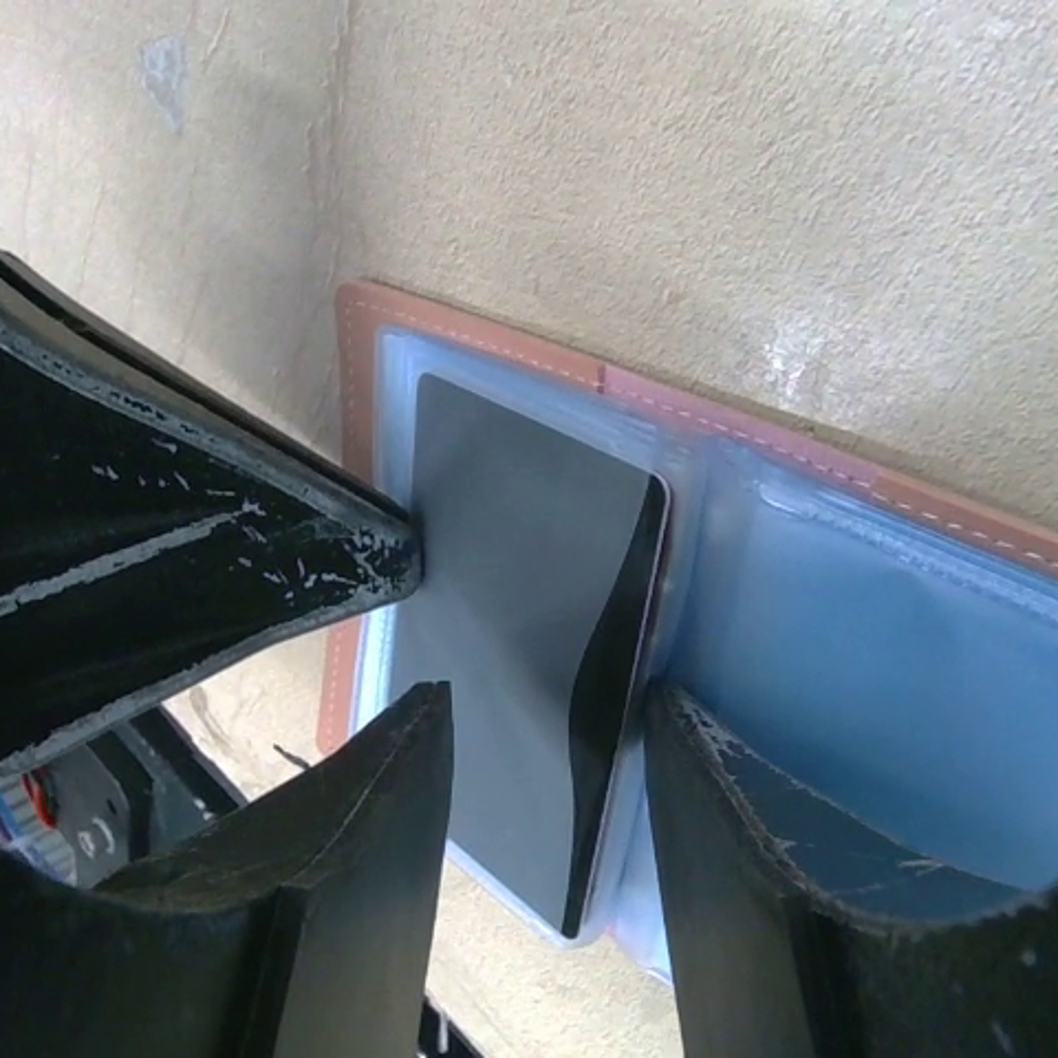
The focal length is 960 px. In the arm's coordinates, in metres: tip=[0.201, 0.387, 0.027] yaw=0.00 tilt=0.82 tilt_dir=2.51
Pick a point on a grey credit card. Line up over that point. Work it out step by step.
Grey credit card: at (523, 618)
Where the gripper would land: (588, 686)
Error right in the picture ≈ -0.014 m
Error up in the picture ≈ 0.007 m
Picture right, in the arm's axes = (cos(yaw), sin(yaw)) = (cos(0.00), sin(0.00)) = (1.000, 0.000)
Picture up, in the arm's axes = (-sin(yaw), cos(yaw)) = (0.000, 1.000)
Move = error right × picture right + error up × picture up = -0.014 × (1.000, 0.000) + 0.007 × (0.000, 1.000) = (-0.014, 0.007) m
Goal = tip + move = (0.201, 0.387) + (-0.014, 0.007) = (0.187, 0.394) m
Length of the move = √((-0.014)² + 0.007²) = 0.016 m
Lined up before the move (within 0.02 m)? 0.016 < 0.02, so yes
